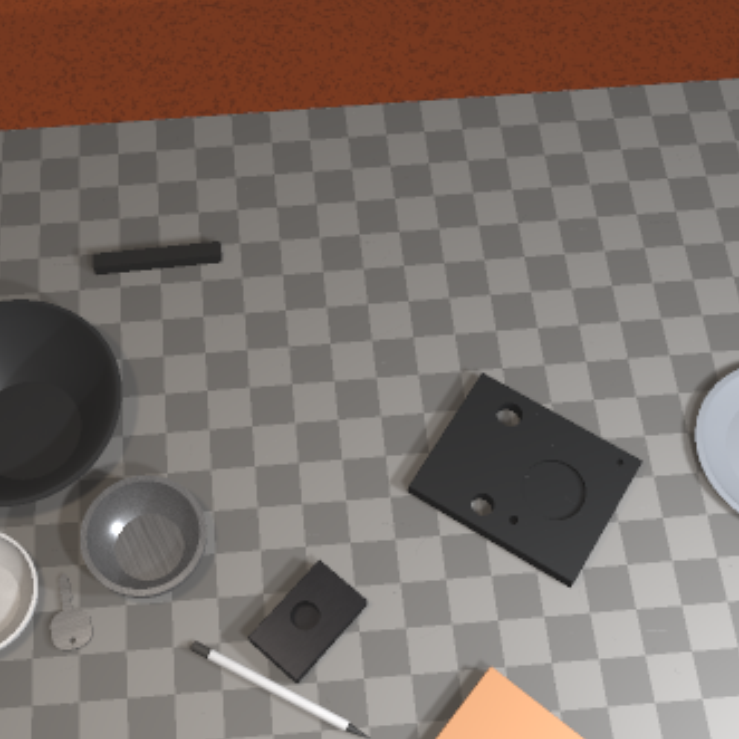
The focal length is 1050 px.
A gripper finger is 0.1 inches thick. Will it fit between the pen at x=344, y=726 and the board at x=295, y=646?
Yes.
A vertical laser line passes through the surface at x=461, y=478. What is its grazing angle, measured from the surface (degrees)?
Approximately 90 deg.
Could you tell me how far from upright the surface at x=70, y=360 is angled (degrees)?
Approximately 39 deg.
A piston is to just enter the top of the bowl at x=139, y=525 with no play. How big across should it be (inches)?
Approximately 2.9 inches.
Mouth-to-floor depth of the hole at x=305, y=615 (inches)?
Approximately 0.5 inches.
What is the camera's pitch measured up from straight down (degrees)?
Approximately 27 deg.
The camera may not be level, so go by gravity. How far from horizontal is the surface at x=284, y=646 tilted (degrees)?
Approximately 1 deg.
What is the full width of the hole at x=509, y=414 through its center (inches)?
Approximately 0.7 inches.
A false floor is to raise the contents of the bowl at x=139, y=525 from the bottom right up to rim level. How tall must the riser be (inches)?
Approximately 1.1 inches.
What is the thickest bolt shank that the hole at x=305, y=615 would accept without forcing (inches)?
Approximately 0.8 inches.
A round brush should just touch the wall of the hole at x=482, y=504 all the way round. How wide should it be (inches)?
Approximately 0.6 inches.
